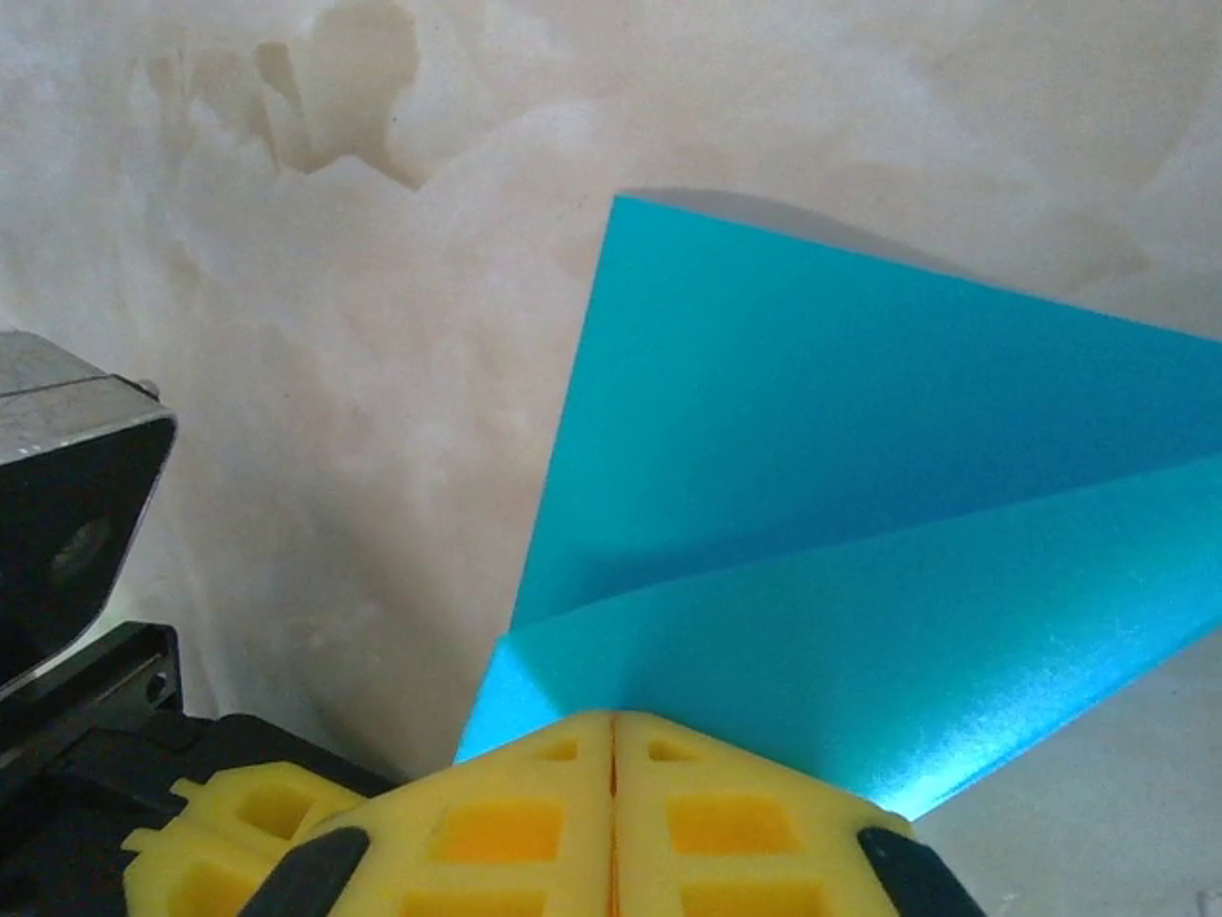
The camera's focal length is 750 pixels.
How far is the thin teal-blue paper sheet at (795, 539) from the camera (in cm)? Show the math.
Real span ≈ 6.9 cm
Edges: (549, 479), (1194, 638)
Span in the image = √((1194 − 549)² + (638 − 479)²) = 664 px
Depth = focal length × real span ÷ span in the image = 750 × 6.9 ÷ 664 = 7.8 cm
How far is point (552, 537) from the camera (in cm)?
10.0
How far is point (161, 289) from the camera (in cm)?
15.9
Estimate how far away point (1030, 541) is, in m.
0.068
